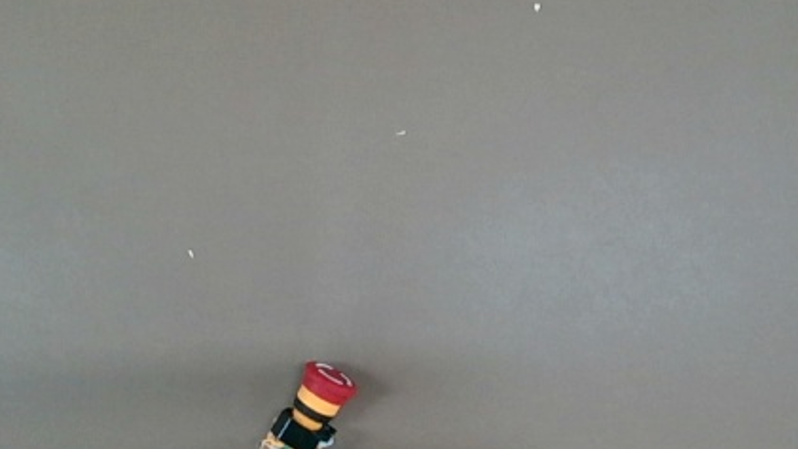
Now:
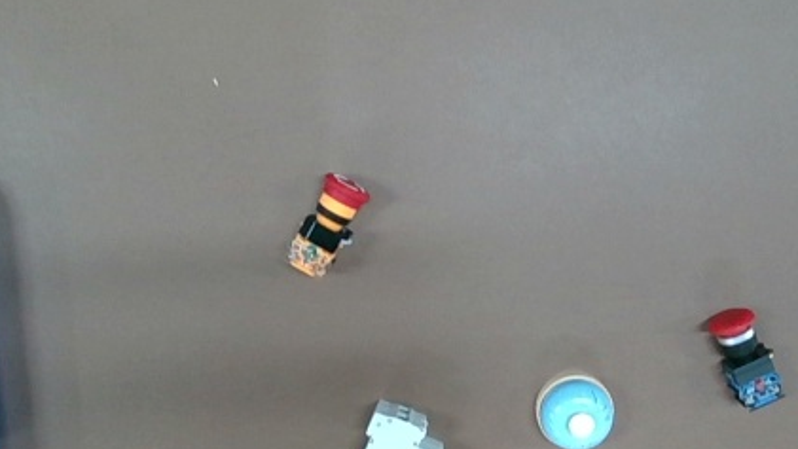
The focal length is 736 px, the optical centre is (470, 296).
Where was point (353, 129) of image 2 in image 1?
[342, 311]
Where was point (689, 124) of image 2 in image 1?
[730, 315]
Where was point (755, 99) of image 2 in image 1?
out of view
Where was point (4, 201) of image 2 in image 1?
out of view
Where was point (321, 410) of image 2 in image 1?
out of view
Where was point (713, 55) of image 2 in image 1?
[756, 239]
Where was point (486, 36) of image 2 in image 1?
[497, 213]
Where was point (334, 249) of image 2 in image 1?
out of view
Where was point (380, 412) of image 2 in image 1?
out of view
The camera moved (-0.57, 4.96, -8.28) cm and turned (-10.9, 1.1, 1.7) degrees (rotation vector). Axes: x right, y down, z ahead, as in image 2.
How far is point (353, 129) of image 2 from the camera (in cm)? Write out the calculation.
In image 1: (342, 311)
Lens distortion: small
Corrected for the turn = (342, 311) rotated by (10.9, -1.1, -1.7) degrees = (324, 174)
Shift in y = 174 - 129 = 45 px
Pixels from centre = 174 - 296 = -122 px
Depth = (focal length * move down - pixels from centre * move ahead) / shift = (736 * 4.96 - (-122) * (-8.28)) / 45 = (3650.56 - 1010.16) / 45 = 2640.4 / 45 = 58.7 cm
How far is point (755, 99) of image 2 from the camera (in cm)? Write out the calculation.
In image 1: out of view, so can't triangulate
Depth by eye ~ 57.6 cm
